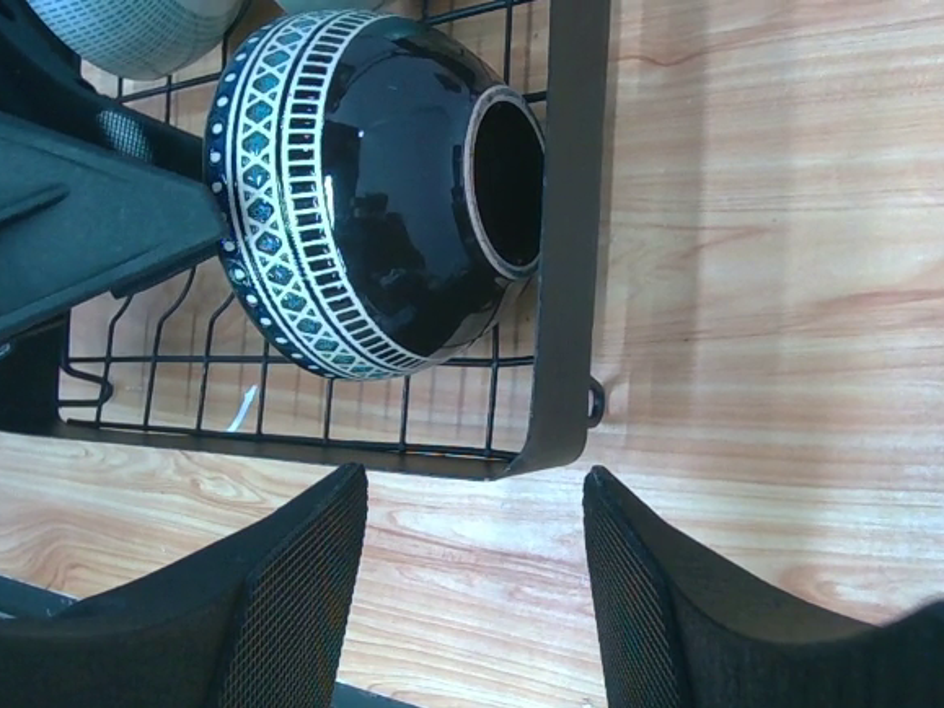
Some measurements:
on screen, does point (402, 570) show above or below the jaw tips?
below
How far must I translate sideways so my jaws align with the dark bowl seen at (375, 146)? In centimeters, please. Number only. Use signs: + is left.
2.5
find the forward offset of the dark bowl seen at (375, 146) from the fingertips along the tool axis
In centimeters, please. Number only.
7.6
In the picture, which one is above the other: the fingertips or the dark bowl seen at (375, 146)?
the dark bowl seen at (375, 146)
